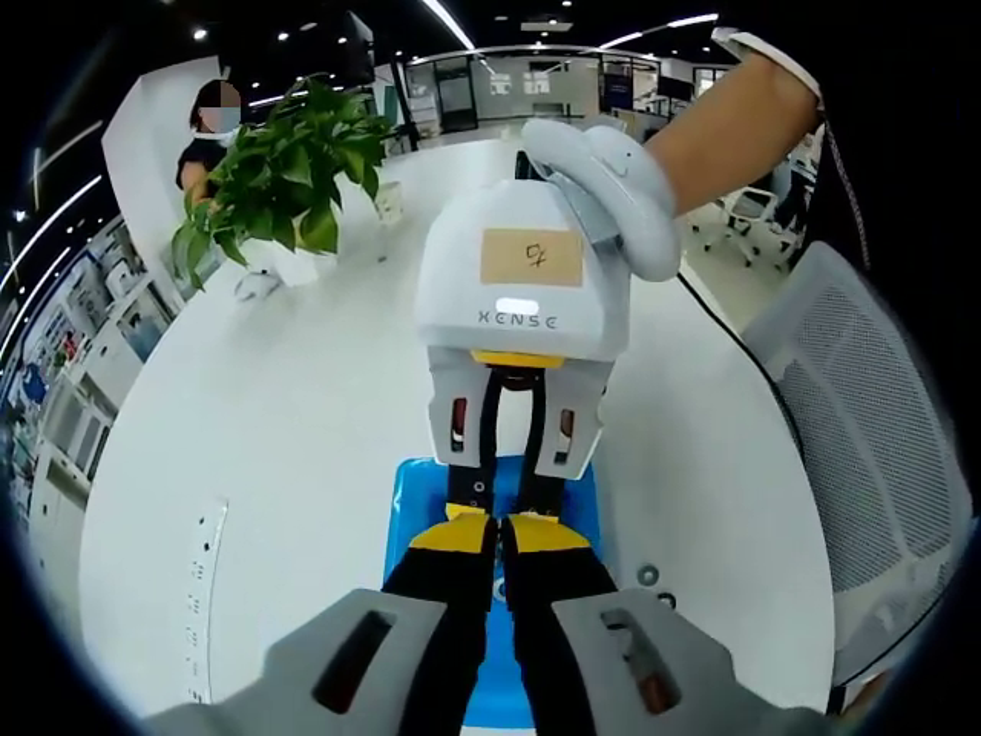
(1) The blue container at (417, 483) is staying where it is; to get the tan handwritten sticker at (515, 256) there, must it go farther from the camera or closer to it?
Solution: farther
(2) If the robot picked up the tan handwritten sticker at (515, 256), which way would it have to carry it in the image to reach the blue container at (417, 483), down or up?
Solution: down
